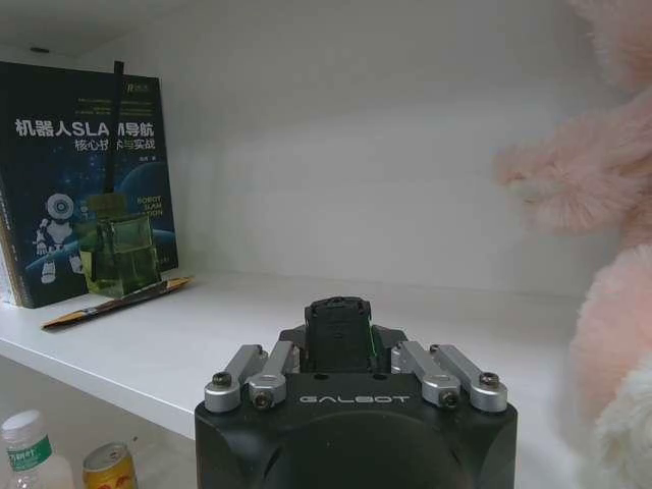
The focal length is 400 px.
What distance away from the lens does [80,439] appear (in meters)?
0.629

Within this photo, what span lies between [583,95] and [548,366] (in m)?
0.193

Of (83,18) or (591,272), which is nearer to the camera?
(591,272)

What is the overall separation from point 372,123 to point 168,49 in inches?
11.77

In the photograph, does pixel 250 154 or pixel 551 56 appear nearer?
pixel 551 56

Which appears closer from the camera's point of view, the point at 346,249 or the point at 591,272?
the point at 591,272

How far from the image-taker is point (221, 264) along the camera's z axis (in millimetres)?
528

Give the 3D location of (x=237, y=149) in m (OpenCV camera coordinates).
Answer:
(-0.098, -0.115, 0.468)

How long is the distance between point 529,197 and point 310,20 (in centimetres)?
29.0

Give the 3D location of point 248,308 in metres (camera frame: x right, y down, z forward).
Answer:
(-0.067, 0.056, 0.367)

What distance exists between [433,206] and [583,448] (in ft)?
0.759

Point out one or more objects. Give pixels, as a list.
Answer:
- green glass bottle (117, 250)

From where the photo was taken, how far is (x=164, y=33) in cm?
49.2

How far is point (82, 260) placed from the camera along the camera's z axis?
1.535 feet

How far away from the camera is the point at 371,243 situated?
39.9 centimetres

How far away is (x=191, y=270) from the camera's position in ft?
1.798

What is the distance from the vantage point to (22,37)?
517mm

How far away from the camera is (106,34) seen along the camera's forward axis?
527 mm
